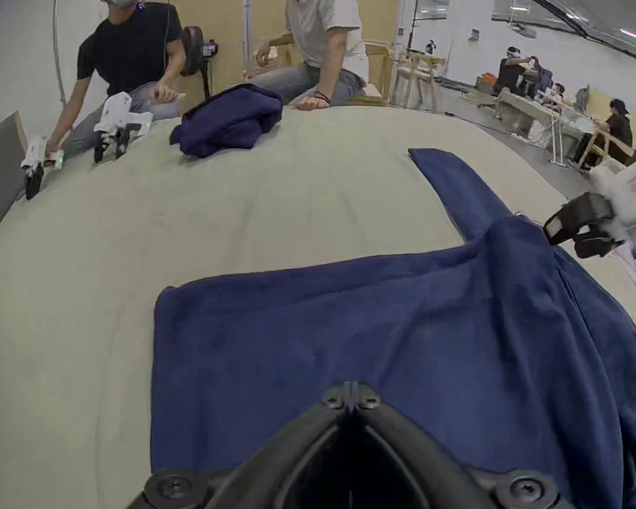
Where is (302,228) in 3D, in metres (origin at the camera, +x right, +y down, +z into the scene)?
(-0.019, -0.032, 0.314)

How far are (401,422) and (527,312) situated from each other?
0.684ft

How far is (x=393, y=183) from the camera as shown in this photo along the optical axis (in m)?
0.395

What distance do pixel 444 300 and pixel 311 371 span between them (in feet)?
0.457

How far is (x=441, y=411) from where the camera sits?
153 mm

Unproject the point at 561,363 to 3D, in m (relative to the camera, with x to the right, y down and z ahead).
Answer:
(0.218, 0.097, 0.144)

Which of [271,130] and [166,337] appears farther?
[271,130]

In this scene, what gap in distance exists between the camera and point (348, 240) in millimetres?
299

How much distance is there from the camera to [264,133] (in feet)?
1.825

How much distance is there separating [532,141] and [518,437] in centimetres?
382.1

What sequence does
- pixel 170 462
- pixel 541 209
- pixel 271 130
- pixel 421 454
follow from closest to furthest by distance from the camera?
pixel 421 454, pixel 170 462, pixel 541 209, pixel 271 130

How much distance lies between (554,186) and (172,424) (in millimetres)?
2704

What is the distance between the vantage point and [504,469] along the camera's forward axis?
11.1 centimetres

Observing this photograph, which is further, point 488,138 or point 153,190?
point 488,138

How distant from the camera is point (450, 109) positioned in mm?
2929

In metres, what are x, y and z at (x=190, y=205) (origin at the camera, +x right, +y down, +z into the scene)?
(-0.194, -0.075, 0.360)

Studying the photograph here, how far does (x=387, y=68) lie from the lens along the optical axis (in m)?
1.108

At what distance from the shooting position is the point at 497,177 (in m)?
0.448

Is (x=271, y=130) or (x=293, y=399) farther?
(x=271, y=130)

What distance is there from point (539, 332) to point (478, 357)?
0.238 ft

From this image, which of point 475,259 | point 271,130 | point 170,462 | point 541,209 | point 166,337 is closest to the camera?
point 170,462

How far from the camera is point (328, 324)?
0.210 m

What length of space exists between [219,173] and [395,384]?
423 mm
